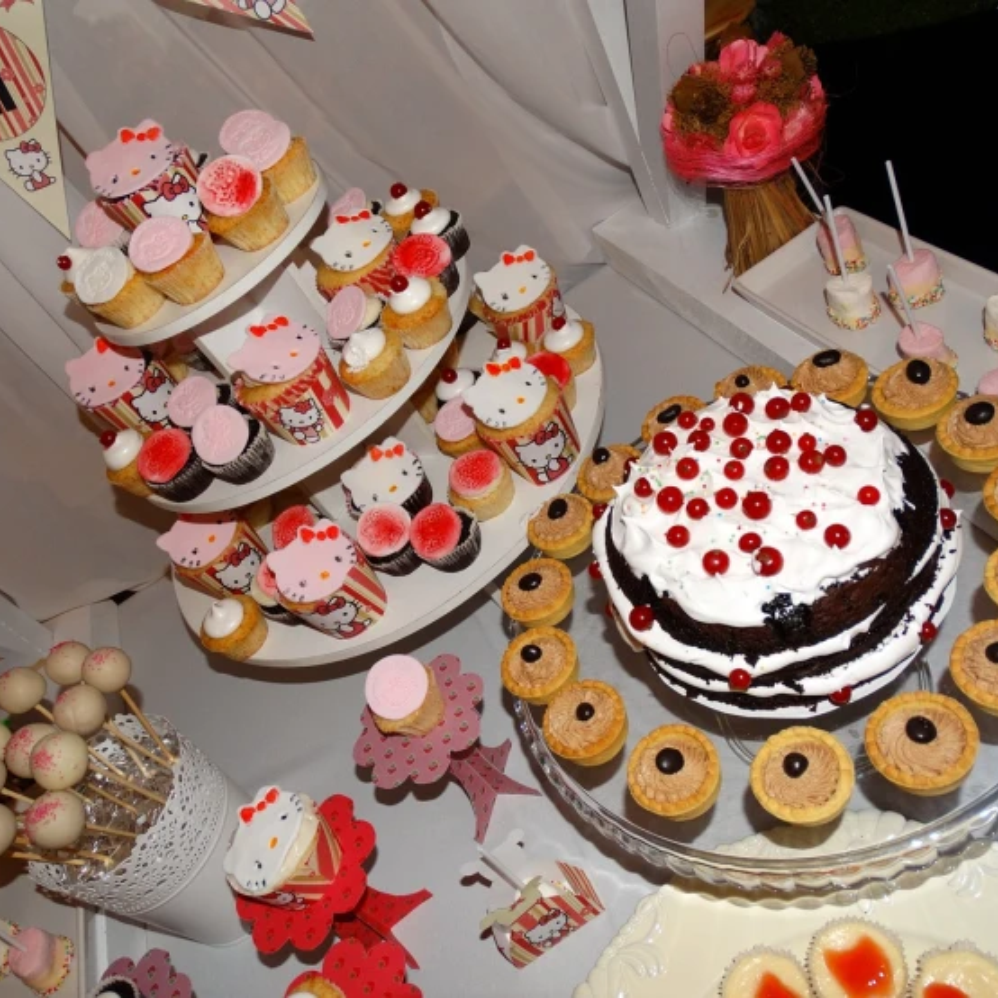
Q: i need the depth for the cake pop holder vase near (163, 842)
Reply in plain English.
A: 94.8 centimetres from the camera.
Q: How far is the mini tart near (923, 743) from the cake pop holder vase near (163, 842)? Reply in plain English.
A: Looks like 45.6 centimetres.
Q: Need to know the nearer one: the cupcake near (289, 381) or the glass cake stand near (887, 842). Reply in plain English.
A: The glass cake stand is closer to the camera.
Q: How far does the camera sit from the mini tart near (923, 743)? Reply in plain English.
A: Close to 79.1 centimetres.
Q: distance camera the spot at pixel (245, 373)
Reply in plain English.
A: Approximately 96.0 centimetres.
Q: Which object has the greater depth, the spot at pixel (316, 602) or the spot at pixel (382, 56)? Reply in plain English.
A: It would be the spot at pixel (382, 56).
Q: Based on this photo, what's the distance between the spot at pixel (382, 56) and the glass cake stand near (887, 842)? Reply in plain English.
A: Approximately 66.7 centimetres.
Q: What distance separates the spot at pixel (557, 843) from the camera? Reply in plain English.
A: About 98.9 centimetres.
